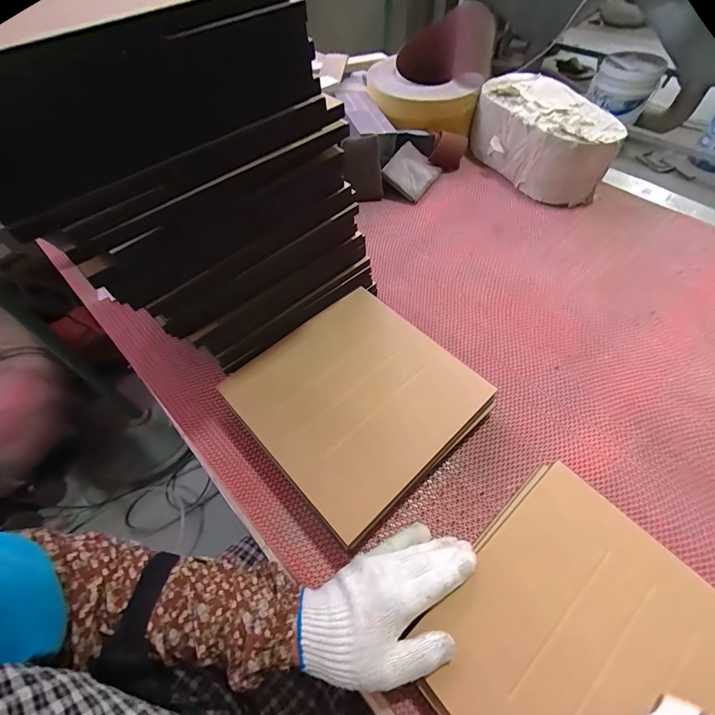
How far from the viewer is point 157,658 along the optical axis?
0.979 ft

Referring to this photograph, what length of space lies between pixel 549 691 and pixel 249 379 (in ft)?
1.347

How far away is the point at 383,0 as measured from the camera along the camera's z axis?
5.145 ft

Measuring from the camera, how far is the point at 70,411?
1.111 m

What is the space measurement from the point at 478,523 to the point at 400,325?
0.251 metres

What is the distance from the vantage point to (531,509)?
14.77 inches

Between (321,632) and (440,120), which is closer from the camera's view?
(321,632)

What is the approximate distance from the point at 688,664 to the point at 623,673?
0.053 meters

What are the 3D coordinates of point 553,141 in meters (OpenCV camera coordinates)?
(0.332, -0.364, 0.621)

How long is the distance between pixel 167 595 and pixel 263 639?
0.284ft

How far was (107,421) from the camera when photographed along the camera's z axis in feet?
3.725

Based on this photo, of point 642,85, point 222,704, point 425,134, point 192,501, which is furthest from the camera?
point 642,85

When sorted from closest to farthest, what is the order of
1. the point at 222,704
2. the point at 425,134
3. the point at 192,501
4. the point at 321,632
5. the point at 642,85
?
the point at 321,632 → the point at 222,704 → the point at 425,134 → the point at 192,501 → the point at 642,85

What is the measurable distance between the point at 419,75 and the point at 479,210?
35.0 centimetres

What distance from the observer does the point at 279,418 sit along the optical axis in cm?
43.1

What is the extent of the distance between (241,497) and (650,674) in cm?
40.6

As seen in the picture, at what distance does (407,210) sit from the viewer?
2.184ft

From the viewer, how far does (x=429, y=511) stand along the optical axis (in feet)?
1.353

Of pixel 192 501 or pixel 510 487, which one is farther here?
pixel 192 501

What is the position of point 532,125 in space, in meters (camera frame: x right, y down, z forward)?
(0.302, -0.399, 0.632)

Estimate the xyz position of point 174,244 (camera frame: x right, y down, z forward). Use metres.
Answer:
(-0.145, -0.089, 0.290)

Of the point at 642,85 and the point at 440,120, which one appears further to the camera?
the point at 642,85

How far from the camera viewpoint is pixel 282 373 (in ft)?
1.511
